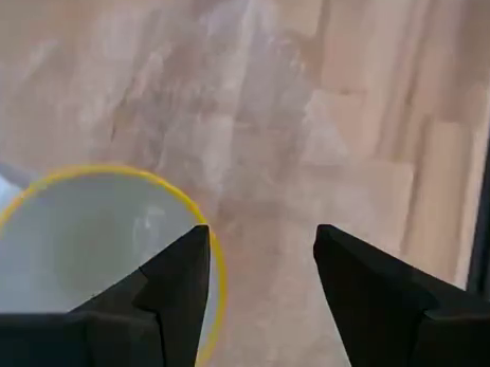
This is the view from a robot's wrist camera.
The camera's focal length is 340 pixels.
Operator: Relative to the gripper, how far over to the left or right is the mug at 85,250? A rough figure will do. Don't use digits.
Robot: Eleven centimetres left
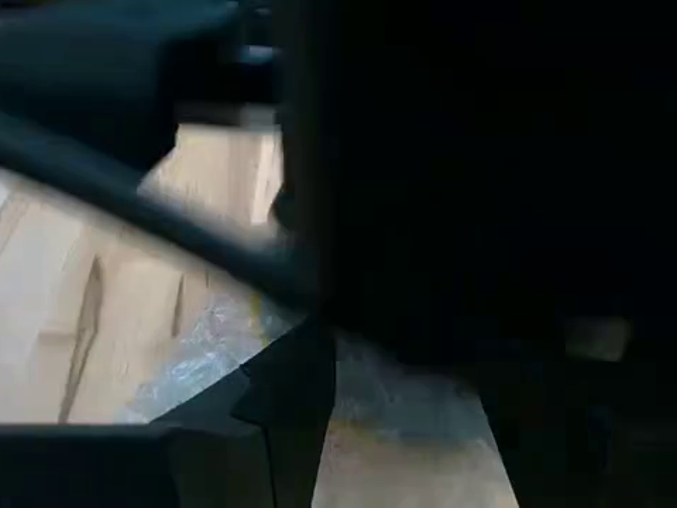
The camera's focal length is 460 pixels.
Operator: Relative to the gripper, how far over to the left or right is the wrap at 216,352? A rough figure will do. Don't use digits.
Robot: Eight centimetres left
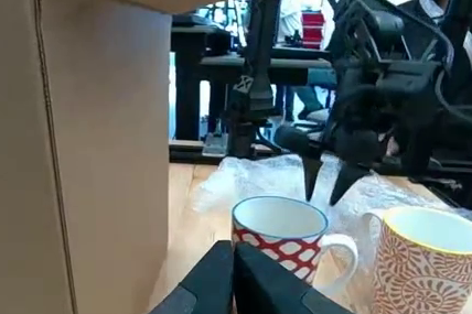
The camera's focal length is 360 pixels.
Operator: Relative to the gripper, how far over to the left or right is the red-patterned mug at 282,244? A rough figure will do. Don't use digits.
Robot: Five centimetres right
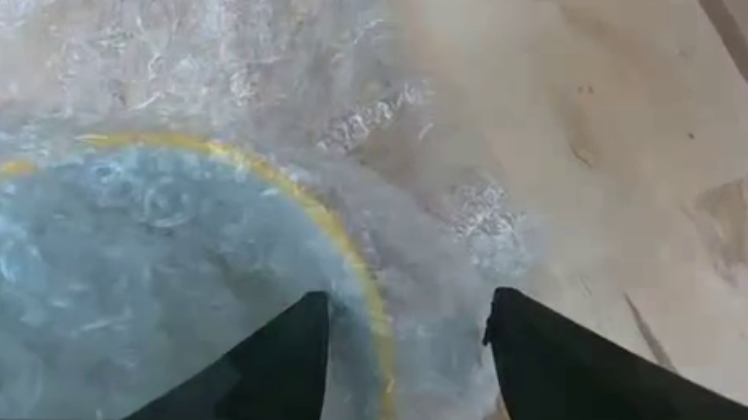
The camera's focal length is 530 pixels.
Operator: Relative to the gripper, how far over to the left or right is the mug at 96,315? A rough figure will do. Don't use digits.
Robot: Seven centimetres left
